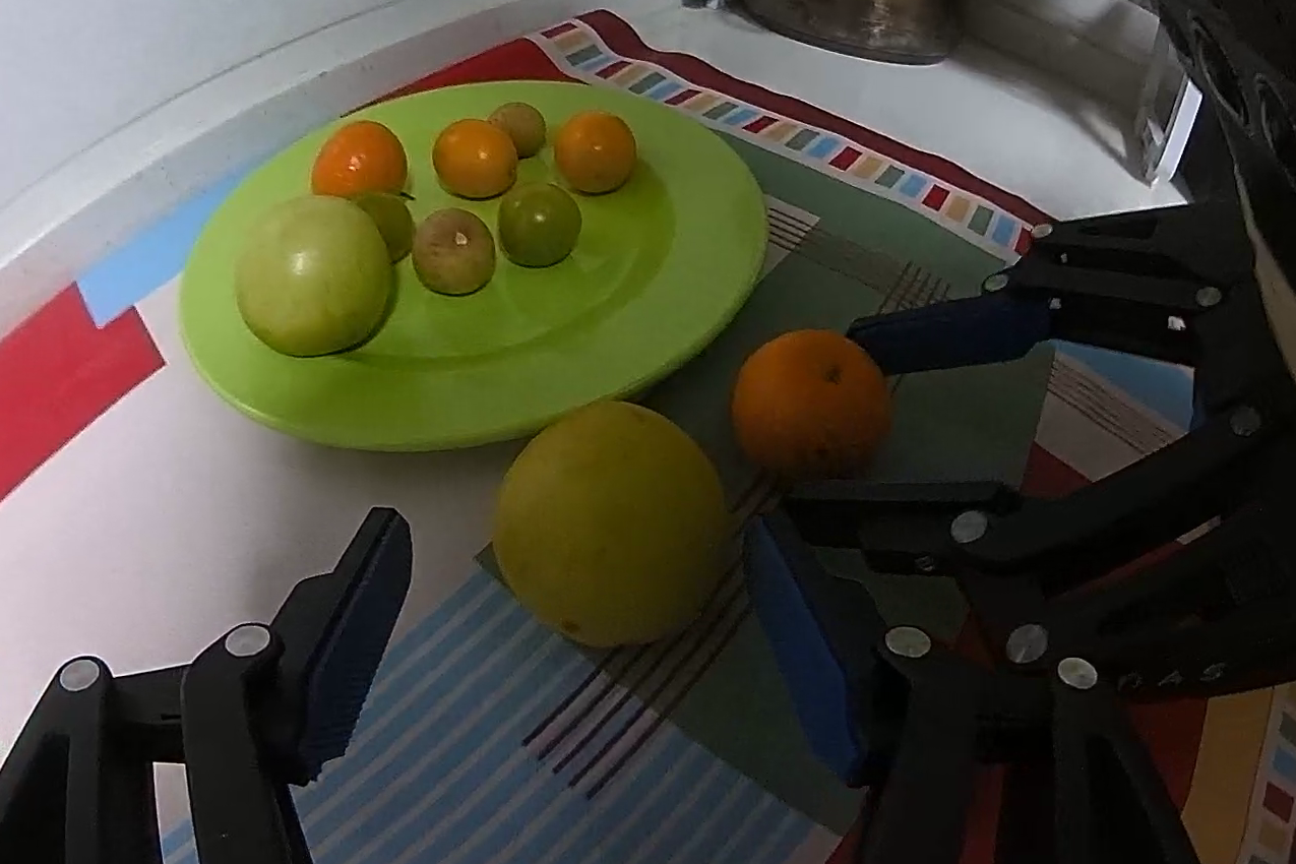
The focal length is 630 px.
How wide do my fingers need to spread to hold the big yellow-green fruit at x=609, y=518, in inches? 1.8 in
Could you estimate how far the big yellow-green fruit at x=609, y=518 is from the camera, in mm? 108 mm
